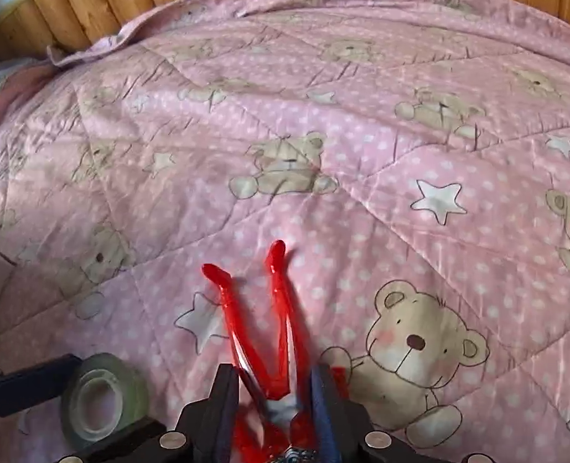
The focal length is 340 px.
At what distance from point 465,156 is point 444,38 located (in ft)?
0.672

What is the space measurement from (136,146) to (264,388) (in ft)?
0.706

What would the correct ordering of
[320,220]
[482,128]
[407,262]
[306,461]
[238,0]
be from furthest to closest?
[238,0] → [482,128] → [320,220] → [407,262] → [306,461]

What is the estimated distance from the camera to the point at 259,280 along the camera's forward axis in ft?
0.489

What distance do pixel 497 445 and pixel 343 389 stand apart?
64 mm

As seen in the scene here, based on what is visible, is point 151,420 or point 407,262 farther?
point 407,262

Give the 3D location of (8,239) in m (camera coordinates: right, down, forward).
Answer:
(-0.242, -0.005, 0.230)

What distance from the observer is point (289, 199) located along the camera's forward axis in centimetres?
17.5

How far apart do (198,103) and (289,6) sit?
0.710 ft

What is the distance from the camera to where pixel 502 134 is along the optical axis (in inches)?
7.24

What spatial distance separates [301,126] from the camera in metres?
0.213

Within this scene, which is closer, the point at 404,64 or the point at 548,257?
the point at 548,257

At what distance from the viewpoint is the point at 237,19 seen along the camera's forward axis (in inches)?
15.07

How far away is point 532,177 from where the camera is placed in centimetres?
15.8

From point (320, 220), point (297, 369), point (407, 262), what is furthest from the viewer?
point (320, 220)

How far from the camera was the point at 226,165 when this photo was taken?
0.671ft

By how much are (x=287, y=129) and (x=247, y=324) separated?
0.132 meters

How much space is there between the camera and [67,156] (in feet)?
0.916

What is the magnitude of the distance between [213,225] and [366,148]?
96 millimetres

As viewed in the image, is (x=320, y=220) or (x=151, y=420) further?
(x=320, y=220)

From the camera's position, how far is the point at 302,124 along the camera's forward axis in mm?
214

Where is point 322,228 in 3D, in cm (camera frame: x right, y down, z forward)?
(1.8, -0.1, 15.9)

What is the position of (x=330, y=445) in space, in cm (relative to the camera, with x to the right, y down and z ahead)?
(1.2, 5.2, 7.2)
